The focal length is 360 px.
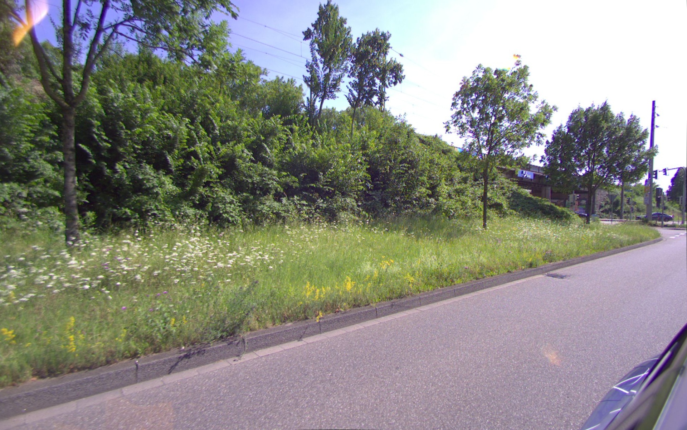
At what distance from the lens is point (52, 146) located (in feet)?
29.1

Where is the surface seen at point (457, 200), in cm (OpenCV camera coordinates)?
(681, -58, 2040)

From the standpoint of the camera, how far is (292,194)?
1235 cm

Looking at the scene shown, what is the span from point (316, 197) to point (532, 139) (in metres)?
11.2

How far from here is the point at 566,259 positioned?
32.7 ft

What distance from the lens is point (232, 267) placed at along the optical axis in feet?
22.1

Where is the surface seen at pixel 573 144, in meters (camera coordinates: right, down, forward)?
(16.38, -4.47, 24.87)

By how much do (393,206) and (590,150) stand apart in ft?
63.6

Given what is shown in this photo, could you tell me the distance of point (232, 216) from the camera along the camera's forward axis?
909 cm

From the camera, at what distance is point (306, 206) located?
1209 centimetres

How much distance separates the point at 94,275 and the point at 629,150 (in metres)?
28.7

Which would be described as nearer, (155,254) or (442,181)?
(155,254)

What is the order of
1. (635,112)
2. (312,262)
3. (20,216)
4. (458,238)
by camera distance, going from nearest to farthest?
(312,262)
(20,216)
(458,238)
(635,112)

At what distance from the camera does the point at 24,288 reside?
4988 mm

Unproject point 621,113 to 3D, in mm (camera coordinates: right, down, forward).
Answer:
(18614, -6200, 23420)

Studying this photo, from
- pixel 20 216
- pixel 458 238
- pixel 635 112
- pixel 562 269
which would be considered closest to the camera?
pixel 20 216

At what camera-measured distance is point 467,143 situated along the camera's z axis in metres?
17.8

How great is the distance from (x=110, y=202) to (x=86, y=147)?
5.21 feet

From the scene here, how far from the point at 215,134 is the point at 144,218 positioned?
3967mm

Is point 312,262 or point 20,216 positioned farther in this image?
point 20,216

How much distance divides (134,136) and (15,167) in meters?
2.79

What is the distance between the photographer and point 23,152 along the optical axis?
8.36 m

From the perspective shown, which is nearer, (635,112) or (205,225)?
(205,225)
